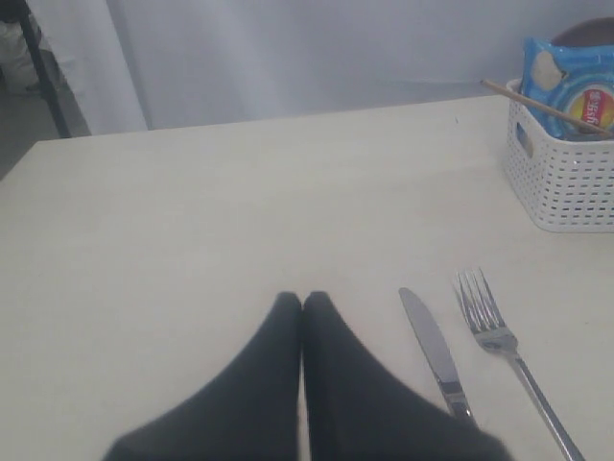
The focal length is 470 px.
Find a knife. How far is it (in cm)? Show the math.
Pixel: (437, 351)
Edges: (427, 360), (449, 350)
Size in the image = √((449 - 427)² + (360 - 350)²) = 24 px
Actual size ≈ 1.7 cm
Distance from the camera = focal length · actual size / size in the image = 470 · 1.7 / 24 = 33.3 cm
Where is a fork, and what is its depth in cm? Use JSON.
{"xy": [504, 341], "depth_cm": 32.2}
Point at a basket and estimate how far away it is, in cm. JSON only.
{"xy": [565, 177], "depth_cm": 38.6}
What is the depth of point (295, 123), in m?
0.659
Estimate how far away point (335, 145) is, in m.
0.595
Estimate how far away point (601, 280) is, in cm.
36.4
